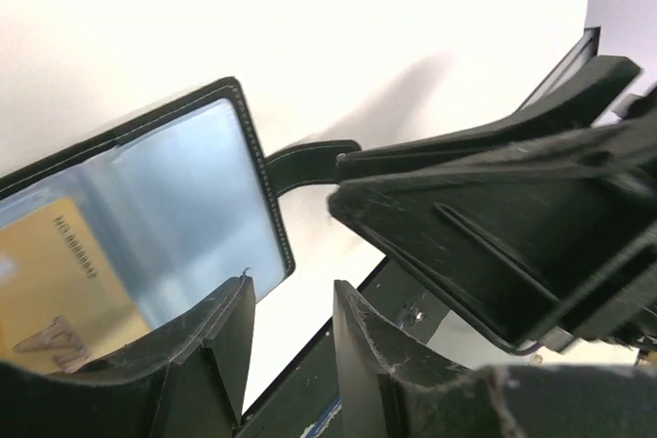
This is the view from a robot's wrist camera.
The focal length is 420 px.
Are my finger tips less than 10 centimetres off from the thin credit card? Return a boolean.
True

